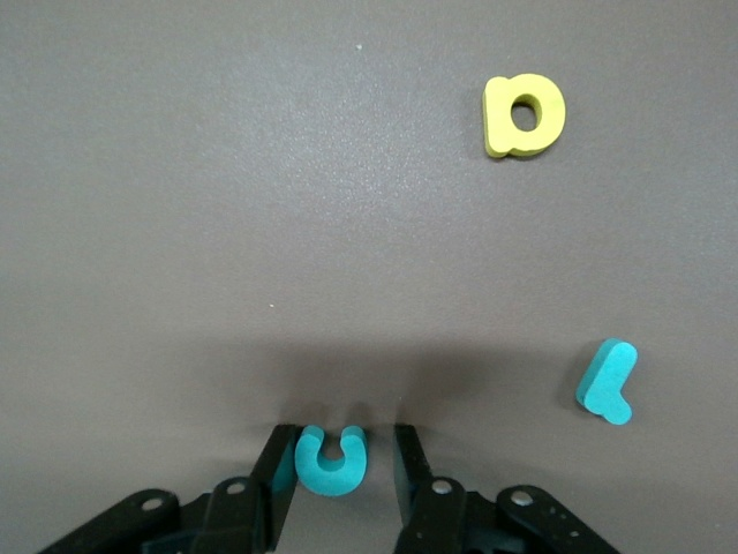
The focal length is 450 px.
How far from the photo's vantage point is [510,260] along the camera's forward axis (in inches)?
5.91

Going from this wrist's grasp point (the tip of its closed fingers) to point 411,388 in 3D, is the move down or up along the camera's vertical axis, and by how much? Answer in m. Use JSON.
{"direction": "up", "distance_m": 0.026}

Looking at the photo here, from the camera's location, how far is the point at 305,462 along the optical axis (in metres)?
0.149

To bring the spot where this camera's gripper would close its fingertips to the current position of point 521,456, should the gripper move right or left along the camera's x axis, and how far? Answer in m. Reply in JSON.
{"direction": "right", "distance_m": 0.062}

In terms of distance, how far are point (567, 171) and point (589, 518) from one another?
11.9cm

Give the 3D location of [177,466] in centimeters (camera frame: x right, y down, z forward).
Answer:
(-6.9, 6.5, 15.6)

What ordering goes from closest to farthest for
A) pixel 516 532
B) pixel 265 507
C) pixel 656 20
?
pixel 516 532, pixel 265 507, pixel 656 20

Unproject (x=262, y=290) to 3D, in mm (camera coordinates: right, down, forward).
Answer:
(-38, 3, 153)

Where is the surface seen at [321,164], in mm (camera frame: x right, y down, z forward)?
(-17, -40, 151)

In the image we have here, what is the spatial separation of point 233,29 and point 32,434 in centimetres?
15.8

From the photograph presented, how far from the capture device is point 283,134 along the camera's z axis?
0.494 ft

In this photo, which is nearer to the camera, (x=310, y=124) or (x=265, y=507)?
(x=265, y=507)

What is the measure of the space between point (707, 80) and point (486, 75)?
72mm

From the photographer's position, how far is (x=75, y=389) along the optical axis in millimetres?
156

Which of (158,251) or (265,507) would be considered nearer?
(265,507)

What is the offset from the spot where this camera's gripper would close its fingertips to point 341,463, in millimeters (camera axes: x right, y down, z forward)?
(0, -1, -14)

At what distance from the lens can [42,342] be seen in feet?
0.511

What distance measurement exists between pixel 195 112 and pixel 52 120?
0.164 feet

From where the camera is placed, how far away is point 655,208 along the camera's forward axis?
5.82 inches

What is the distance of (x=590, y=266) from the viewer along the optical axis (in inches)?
5.88

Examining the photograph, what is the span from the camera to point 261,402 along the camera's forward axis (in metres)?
0.154

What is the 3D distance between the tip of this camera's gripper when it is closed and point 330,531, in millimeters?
27

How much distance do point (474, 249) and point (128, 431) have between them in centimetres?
13.6

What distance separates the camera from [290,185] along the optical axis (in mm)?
151

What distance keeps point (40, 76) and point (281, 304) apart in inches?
4.47

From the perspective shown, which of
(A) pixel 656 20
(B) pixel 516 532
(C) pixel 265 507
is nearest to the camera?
(B) pixel 516 532

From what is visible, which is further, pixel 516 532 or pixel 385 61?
pixel 385 61
